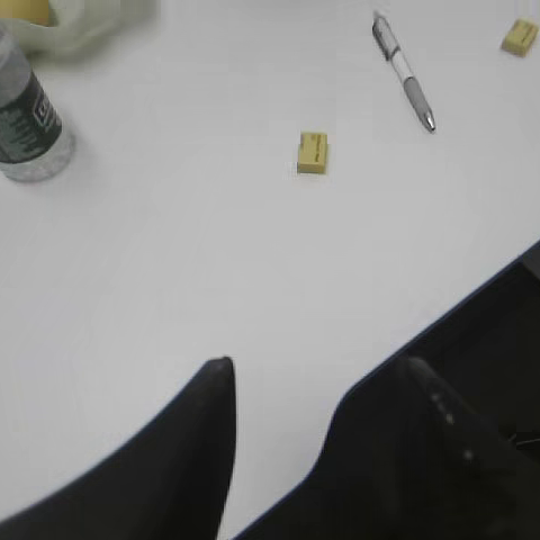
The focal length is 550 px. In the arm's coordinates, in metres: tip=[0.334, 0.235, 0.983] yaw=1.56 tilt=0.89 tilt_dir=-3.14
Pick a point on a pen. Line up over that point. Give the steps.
Pen: at (386, 39)
Going straight down, the gripper lands at: (311, 507)
Error right in the image: about 0.067 m
Error up in the image: about 0.379 m
Image right, in the arm's axes = (cos(yaw), sin(yaw)) = (cos(1.56), sin(1.56)) = (0.011, 1.000)
Image up, in the arm's axes = (-sin(yaw), cos(yaw)) = (-1.000, 0.011)
Move = error right * image right + error up * image up = 0.067 * (0.011, 1.000) + 0.379 * (-1.000, 0.011) = (-0.378, 0.071) m
Goal = tip + move = (0.334, 0.235) + (-0.378, 0.071) = (-0.044, 0.306) m
Distance to move = sqrt((-0.378)^2 + 0.071^2) = 0.385 m
Lined up already (within 0.02 m)? 0.385 >= 0.02, so no
